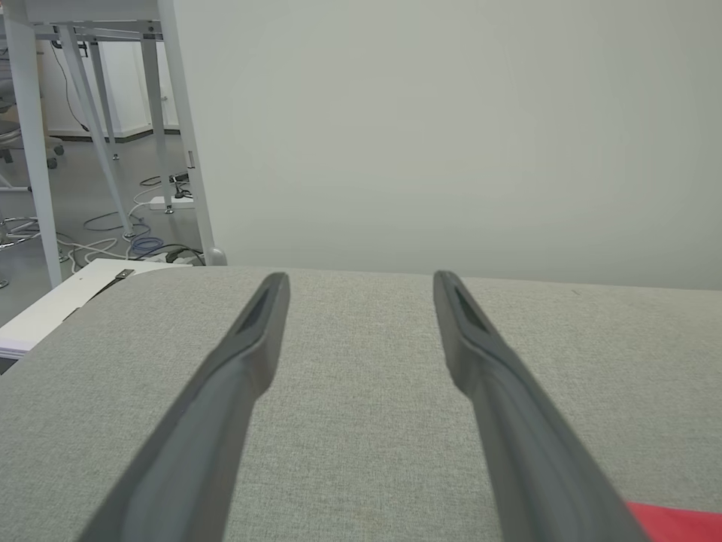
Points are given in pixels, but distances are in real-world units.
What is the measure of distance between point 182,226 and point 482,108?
1336 mm

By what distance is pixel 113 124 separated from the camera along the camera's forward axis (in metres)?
2.743

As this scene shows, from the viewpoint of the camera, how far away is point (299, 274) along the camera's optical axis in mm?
514

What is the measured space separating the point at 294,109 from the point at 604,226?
0.593 meters

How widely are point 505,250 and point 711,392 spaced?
414 mm

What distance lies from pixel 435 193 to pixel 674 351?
41.4 centimetres

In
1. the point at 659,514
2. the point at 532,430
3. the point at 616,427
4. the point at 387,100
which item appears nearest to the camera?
the point at 532,430

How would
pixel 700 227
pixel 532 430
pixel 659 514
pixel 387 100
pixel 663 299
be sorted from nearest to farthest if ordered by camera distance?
pixel 532 430
pixel 659 514
pixel 663 299
pixel 387 100
pixel 700 227

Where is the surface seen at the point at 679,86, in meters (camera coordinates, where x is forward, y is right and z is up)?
(0.536, 0.478, 0.277)

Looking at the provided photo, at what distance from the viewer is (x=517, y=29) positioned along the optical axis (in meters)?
0.522

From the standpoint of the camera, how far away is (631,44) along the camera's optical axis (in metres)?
0.515

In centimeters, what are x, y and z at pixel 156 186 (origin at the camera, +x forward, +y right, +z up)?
(197.2, -114.5, 47.5)

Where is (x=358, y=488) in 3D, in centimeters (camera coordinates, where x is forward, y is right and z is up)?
(25.5, -0.2, -15.0)

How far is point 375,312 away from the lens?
1.386 feet

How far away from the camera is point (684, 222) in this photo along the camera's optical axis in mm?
648

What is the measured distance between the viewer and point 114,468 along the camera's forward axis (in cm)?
25.8

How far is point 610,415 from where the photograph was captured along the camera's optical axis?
30.9 centimetres

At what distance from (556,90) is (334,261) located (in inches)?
19.40

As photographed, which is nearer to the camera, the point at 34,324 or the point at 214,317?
the point at 214,317

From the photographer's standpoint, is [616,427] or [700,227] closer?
[616,427]

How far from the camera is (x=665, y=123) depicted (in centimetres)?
56.6

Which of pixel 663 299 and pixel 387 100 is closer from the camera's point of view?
pixel 663 299

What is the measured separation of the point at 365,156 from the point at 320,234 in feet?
0.612
